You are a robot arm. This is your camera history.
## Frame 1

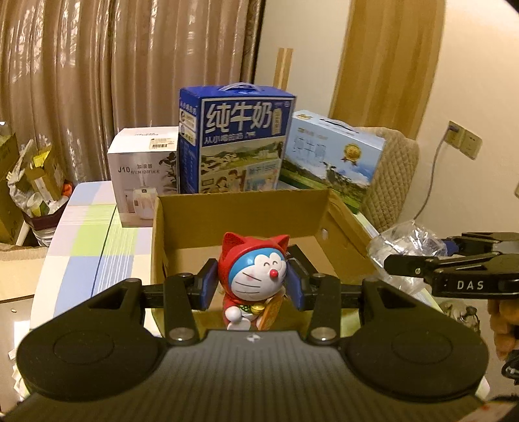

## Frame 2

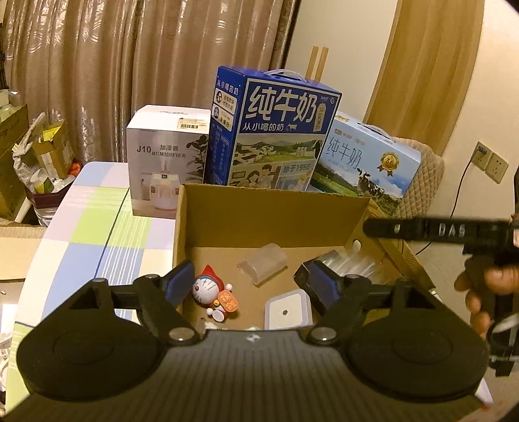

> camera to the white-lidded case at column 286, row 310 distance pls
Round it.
About 29 centimetres from the camera.
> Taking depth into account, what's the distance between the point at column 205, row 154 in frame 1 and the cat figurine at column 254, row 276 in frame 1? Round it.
I get 34 centimetres.
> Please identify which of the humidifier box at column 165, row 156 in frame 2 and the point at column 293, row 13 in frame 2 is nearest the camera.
That's the humidifier box at column 165, row 156 in frame 2.
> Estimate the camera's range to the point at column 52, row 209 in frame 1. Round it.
76 centimetres or so.
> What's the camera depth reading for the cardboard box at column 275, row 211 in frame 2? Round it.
It's roughly 38 centimetres from the lens.
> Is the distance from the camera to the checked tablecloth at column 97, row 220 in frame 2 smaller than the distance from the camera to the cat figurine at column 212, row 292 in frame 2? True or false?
false
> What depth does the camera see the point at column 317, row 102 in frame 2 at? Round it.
That's 40 centimetres.
